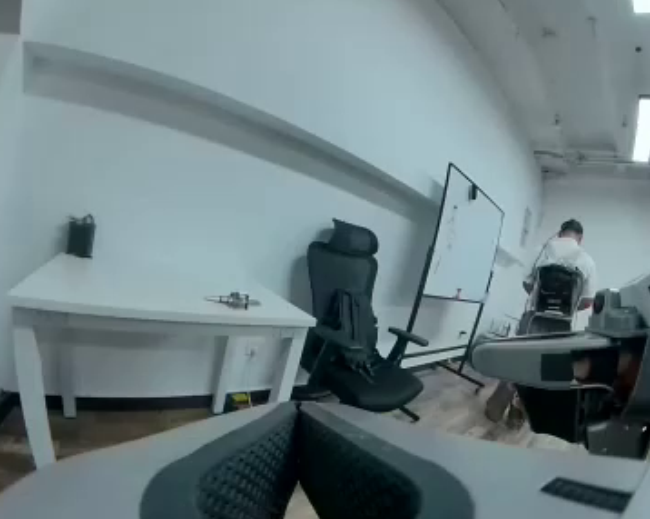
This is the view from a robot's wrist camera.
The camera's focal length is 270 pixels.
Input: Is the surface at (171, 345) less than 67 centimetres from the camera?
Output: Nope
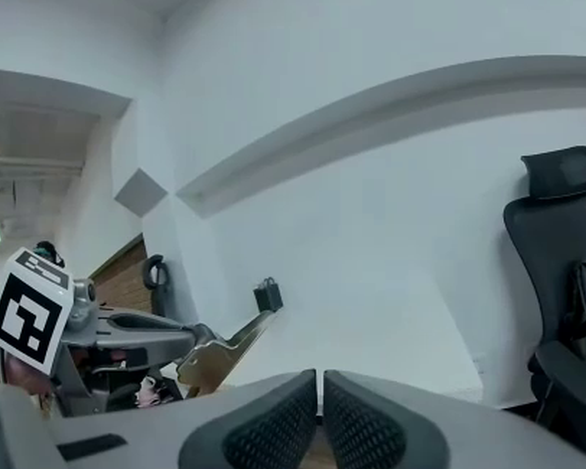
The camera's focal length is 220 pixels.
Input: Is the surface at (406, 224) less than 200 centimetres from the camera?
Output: Yep
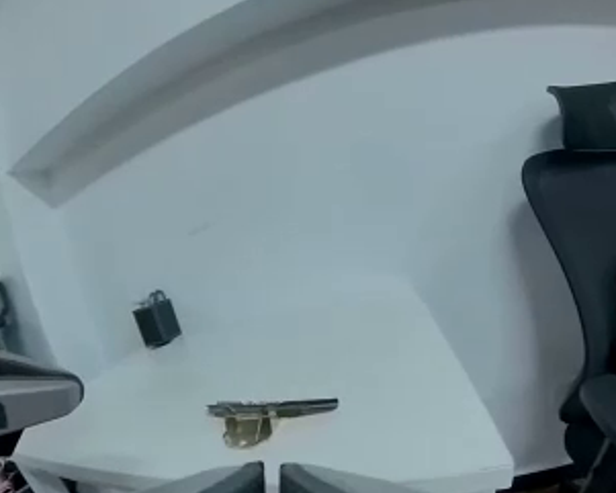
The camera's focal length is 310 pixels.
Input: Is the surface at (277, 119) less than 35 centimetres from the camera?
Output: Nope
